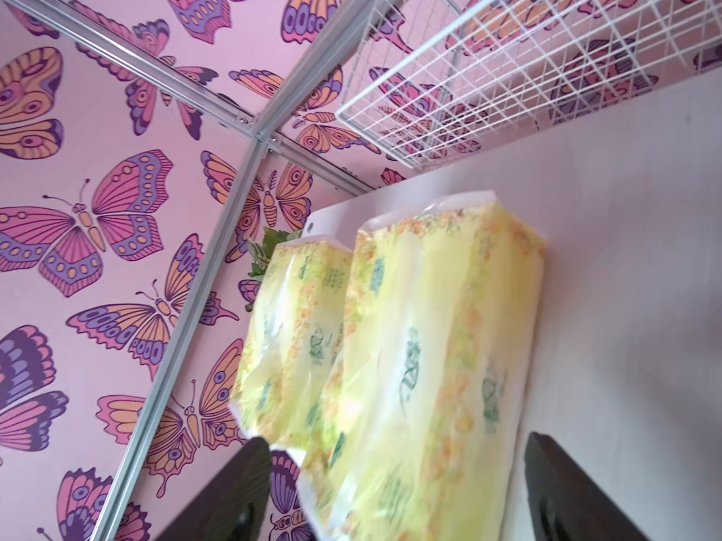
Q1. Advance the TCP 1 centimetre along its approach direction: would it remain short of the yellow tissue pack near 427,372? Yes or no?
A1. yes

